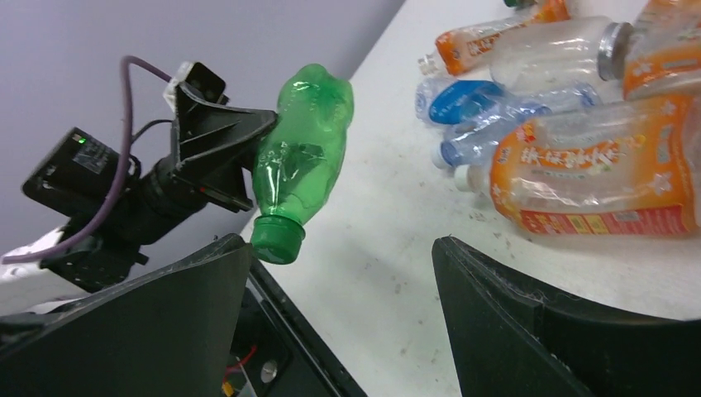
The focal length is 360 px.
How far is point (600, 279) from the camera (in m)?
0.292
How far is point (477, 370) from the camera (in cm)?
10.2
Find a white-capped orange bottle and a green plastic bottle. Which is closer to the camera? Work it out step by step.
White-capped orange bottle: at (592, 173), depth: about 27.4 cm
Green plastic bottle: at (302, 148), depth: about 23.7 cm
Depths: 23.7 < 27.4
Closer: green plastic bottle
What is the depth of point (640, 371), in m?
0.050
